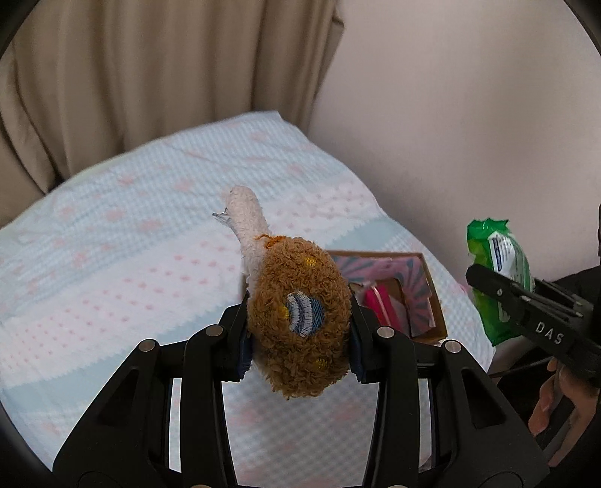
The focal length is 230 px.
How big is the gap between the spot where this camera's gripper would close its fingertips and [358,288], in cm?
31.7

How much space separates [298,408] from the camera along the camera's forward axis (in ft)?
0.92

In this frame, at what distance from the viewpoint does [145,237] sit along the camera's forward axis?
1.343ft

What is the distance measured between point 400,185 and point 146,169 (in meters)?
0.74

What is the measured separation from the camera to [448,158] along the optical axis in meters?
0.52

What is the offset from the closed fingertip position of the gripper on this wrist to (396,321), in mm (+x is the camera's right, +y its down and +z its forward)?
(152, 109, 196)

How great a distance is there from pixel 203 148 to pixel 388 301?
1.854 feet

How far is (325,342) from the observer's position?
84 millimetres

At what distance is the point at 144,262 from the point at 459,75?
0.84 m

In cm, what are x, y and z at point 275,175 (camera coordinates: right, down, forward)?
(-6.5, -14.3, 58.0)

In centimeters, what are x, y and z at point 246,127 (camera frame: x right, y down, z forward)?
(-16.3, -31.1, 63.6)

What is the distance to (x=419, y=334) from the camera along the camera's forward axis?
347 mm

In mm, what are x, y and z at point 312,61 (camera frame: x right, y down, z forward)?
(44, -615, 675)

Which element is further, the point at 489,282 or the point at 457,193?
the point at 457,193

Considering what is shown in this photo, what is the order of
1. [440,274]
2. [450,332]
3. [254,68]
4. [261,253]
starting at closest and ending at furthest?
[261,253] → [450,332] → [440,274] → [254,68]

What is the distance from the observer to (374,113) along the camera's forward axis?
0.65m

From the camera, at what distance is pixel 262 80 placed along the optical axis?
2.362ft

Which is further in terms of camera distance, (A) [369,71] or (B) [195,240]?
(A) [369,71]

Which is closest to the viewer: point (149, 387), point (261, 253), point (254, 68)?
point (149, 387)

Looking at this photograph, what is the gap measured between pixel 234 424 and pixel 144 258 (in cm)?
34.7

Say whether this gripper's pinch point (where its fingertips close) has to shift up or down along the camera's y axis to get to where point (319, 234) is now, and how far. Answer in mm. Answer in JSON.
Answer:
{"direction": "up", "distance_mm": 28}

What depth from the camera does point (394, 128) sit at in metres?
0.62

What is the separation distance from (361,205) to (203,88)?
610 millimetres

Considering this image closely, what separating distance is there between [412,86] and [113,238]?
84.5cm

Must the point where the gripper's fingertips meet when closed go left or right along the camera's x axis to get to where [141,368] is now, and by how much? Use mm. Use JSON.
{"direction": "left", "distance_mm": 50}

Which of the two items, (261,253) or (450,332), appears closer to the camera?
(261,253)

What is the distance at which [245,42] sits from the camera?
54.3 cm
